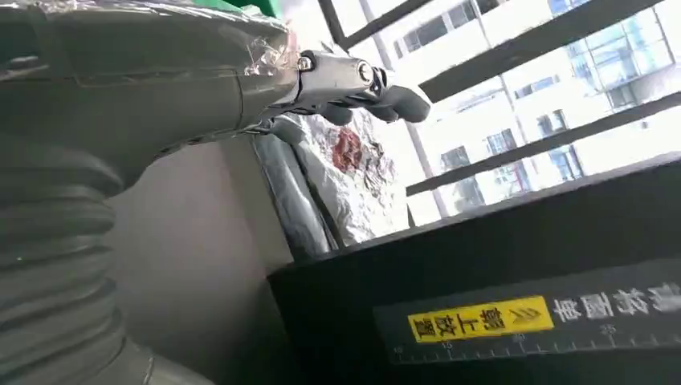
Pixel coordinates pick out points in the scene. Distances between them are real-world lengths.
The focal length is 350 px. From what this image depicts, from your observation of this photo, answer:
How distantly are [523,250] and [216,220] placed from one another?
0.223 m

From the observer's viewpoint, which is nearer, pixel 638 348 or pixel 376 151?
pixel 638 348

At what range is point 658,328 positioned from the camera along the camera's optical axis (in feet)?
0.585

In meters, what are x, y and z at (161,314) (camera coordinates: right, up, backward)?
(-0.114, -0.075, -0.211)

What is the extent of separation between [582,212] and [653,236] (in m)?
0.033

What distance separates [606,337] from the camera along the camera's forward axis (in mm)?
189

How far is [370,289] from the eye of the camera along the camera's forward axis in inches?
10.07

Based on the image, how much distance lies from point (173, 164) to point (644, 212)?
0.297 m

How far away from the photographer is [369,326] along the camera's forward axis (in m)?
0.260

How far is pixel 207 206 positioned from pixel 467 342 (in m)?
0.215

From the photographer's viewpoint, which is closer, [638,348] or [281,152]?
[638,348]

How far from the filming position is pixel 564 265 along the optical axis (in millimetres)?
195

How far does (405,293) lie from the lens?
243 millimetres

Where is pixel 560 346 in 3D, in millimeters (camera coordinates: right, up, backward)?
(127, -91, -201)

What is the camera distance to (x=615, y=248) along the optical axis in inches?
7.18

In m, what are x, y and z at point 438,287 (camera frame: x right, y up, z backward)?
(0.062, -0.063, -0.231)

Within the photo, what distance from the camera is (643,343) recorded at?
0.182 metres

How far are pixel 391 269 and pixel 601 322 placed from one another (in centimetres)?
12.5

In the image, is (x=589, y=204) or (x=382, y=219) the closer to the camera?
(x=589, y=204)

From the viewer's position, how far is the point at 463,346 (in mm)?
228

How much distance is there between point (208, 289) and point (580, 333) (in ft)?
0.789
